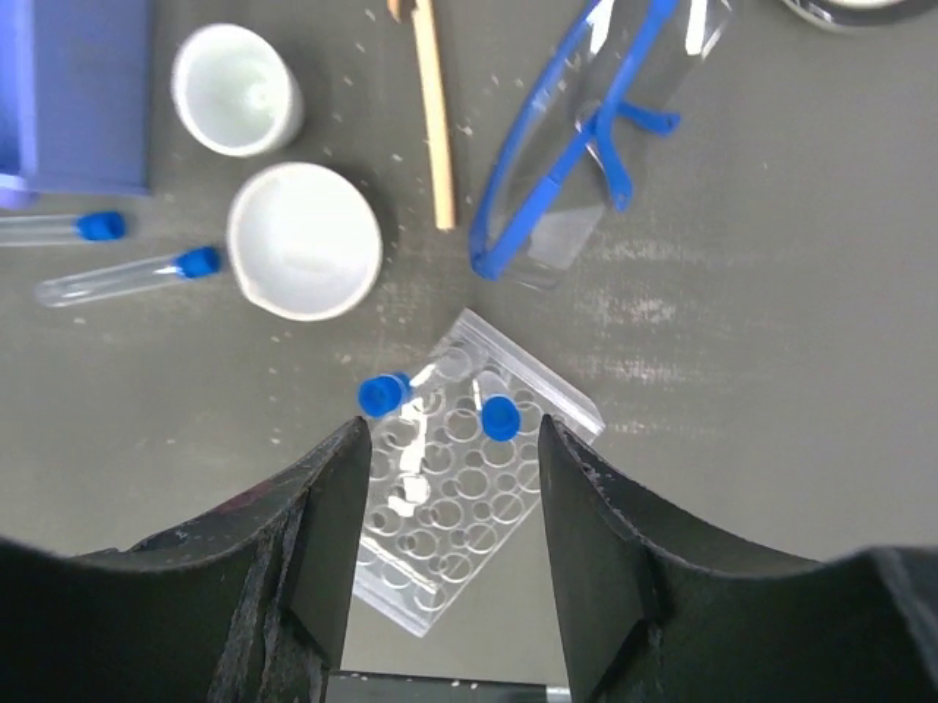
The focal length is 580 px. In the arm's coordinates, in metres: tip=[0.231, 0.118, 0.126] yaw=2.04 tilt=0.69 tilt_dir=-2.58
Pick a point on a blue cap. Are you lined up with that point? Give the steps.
Blue cap: at (500, 410)
Spot straight below the gripper: (477, 351)
Error right in the picture ≈ 0.012 m
Error up in the picture ≈ -0.004 m
Picture right, in the arm's axes = (cos(yaw), sin(yaw)) = (cos(2.04), sin(2.04)) = (-0.452, 0.892)
Picture up, in the arm's axes = (-sin(yaw), cos(yaw)) = (-0.892, -0.452)
Move = error right · picture right + error up · picture up = 0.012 · (-0.452, 0.892) + (-0.004) · (-0.892, -0.452) = (-0.002, 0.013) m
Target = tip + move = (0.231, 0.118) + (-0.002, 0.013) = (0.229, 0.131) m
Length of the move = √((-0.002)² + 0.013²) = 0.013 m
Lined up (within 0.02 m)? 0.013 < 0.02, so yes
